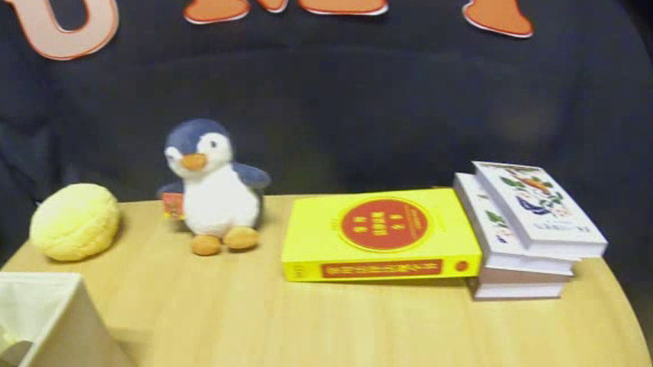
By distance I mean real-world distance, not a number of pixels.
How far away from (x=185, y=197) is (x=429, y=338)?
0.422m

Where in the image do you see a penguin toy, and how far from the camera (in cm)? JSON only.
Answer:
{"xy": [213, 185], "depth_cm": 54.0}

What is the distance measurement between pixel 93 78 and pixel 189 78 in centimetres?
24.0

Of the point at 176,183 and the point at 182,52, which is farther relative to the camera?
the point at 182,52

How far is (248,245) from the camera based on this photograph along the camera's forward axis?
550 mm

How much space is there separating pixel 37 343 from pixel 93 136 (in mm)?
756

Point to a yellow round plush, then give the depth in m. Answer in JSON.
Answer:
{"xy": [76, 221], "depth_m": 0.501}

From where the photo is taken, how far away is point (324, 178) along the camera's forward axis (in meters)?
0.782

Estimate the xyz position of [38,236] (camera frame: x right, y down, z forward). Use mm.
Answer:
(-467, 80, 479)

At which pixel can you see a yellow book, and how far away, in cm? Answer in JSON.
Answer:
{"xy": [380, 237], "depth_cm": 50.8}

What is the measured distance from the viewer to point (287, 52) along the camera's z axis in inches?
26.17

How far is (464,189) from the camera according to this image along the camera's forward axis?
0.630m

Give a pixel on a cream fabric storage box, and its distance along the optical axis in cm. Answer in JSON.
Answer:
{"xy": [82, 357], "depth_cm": 23.5}

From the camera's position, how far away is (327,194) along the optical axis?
31.27 inches

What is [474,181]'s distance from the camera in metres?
0.659

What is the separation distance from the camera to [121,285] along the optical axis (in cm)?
47.7

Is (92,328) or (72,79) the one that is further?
(72,79)

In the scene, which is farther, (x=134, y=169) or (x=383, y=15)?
(x=134, y=169)

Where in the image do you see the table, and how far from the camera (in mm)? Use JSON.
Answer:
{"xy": [243, 357], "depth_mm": 372}

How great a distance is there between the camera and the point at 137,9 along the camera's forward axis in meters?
0.624

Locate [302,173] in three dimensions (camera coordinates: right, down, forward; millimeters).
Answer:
(-48, -24, 781)

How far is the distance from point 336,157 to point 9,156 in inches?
33.49
